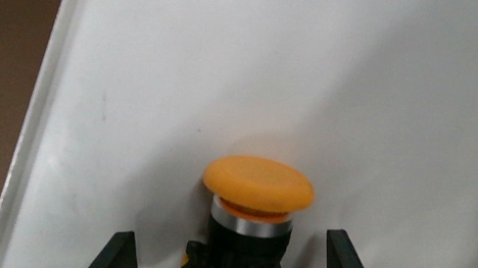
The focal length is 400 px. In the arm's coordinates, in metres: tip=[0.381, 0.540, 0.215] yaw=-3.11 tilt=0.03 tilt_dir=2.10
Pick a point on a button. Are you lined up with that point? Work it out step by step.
Button: pixel (256, 212)
Going straight down, the gripper lands at: (230, 242)
Gap right in the image ~ 0.011 m
Gap up in the image ~ 0.028 m
Image right, in the arm's axes = (cos(yaw), sin(yaw)) = (cos(-3.11), sin(-3.11)) = (-1.000, -0.032)
Image up, in the arm's axes = (-sin(yaw), cos(yaw)) = (0.032, -1.000)
Move = gap right * image right + gap up * image up = 0.011 * (-1.000, -0.032) + 0.028 * (0.032, -1.000) = (-0.010, -0.028) m
New position = tip + move = (0.381, 0.540) + (-0.010, -0.028) = (0.371, 0.512) m
Length of the move = sqrt((-0.010)**2 + (-0.028)**2) = 0.030 m
Lined up (within 0.02 m)? 0.030 >= 0.02, so no
